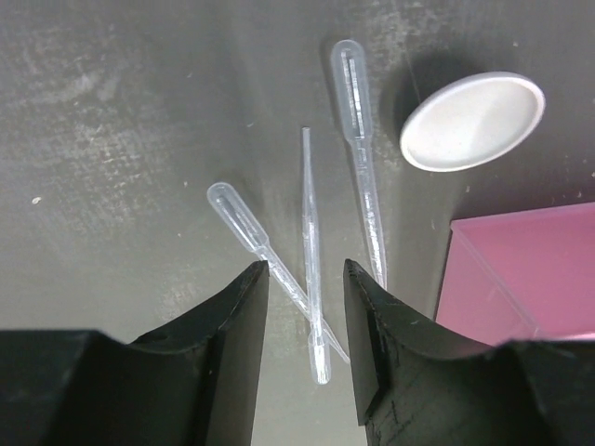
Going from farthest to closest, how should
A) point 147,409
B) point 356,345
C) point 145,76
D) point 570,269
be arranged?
1. point 570,269
2. point 145,76
3. point 356,345
4. point 147,409

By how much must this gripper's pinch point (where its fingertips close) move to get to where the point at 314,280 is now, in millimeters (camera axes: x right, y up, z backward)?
(6, -12, -48)

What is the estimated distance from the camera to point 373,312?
0.09 metres

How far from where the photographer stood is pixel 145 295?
19.1 centimetres

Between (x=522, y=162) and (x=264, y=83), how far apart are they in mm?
126

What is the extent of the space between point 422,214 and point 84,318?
18.7 centimetres

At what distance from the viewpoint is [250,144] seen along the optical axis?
151mm

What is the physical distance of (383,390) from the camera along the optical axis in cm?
7.3

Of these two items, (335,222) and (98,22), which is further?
(335,222)

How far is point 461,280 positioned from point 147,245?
0.16 metres

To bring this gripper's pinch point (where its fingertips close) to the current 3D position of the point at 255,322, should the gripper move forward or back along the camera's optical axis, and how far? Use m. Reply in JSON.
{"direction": "back", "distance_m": 0.037}

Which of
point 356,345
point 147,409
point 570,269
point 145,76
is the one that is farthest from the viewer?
point 570,269

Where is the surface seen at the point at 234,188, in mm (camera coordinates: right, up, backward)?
(-30, 16, -161)

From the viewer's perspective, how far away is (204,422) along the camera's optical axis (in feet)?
0.22

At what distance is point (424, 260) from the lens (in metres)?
0.20

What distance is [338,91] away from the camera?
142mm

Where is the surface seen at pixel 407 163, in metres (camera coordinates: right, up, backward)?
(0.048, 0.027, -0.165)

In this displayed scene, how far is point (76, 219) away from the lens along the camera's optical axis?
6.35 inches

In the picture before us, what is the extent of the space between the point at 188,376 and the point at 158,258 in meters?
0.14

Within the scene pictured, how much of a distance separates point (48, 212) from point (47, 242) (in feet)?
0.06

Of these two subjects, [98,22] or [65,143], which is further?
[65,143]

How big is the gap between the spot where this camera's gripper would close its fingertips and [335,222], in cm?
3.8

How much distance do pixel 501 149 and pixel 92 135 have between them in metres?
0.17

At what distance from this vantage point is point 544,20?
0.14 m

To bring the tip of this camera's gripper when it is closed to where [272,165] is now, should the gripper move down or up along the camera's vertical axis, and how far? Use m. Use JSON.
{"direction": "up", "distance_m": 0.044}

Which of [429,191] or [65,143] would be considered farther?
[429,191]

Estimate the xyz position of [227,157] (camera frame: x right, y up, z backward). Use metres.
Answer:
(-0.032, 0.028, -0.153)
